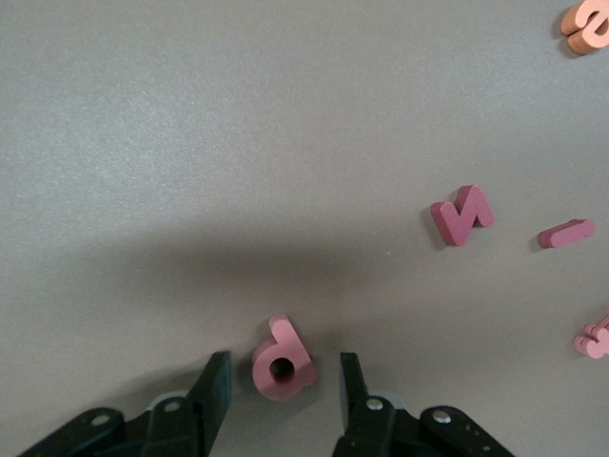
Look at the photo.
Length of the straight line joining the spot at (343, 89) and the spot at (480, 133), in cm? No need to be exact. around 7 centimeters
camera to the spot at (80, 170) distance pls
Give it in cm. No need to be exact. around 14 centimeters
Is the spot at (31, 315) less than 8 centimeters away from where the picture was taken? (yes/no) no
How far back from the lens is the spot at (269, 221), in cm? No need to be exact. around 16 centimeters
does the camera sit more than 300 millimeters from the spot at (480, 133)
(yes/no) no
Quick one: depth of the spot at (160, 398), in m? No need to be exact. around 0.15 meters
